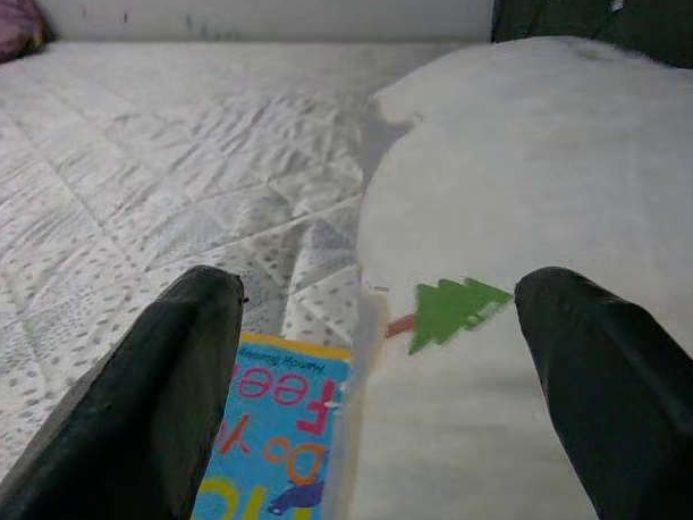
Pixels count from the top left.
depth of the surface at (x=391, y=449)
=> Maybe 18.0 cm.
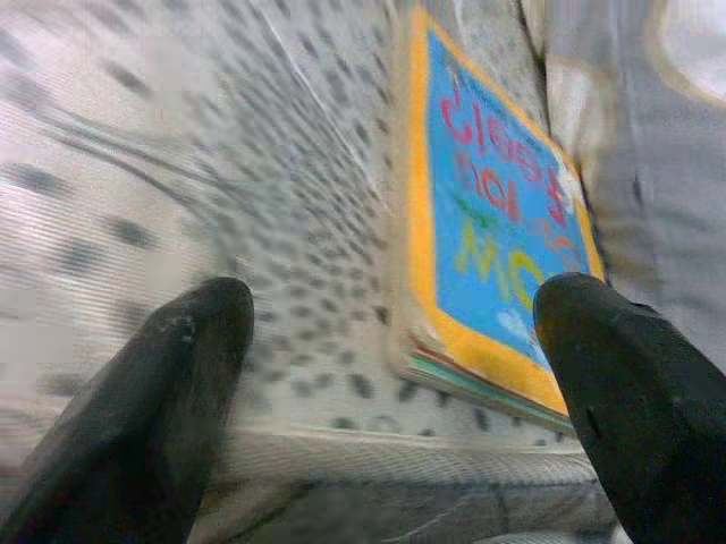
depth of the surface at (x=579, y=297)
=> Maybe 8.6 cm.
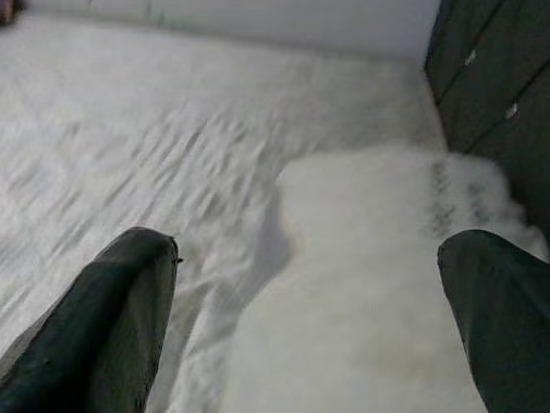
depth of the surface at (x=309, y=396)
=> Maybe 31.4 cm.
